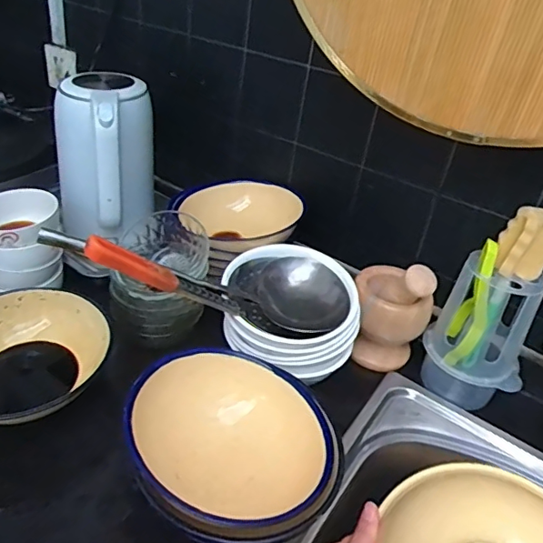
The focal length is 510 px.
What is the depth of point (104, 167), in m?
0.696
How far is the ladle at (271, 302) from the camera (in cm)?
53.6
